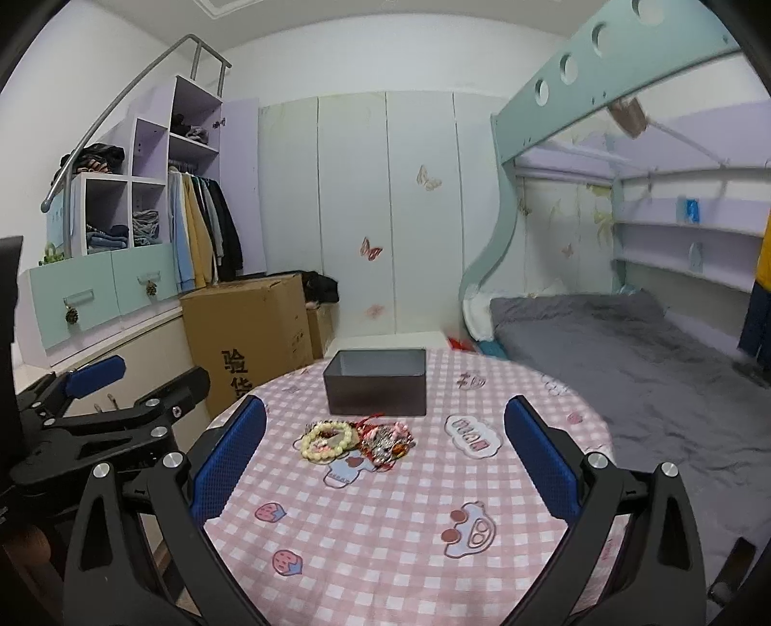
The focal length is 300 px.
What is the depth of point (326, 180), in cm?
151.7
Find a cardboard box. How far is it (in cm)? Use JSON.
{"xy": [247, 331], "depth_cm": 99.0}
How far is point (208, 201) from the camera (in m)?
1.243
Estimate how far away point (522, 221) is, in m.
1.537
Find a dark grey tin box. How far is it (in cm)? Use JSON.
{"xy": [362, 381], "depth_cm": 39.4}
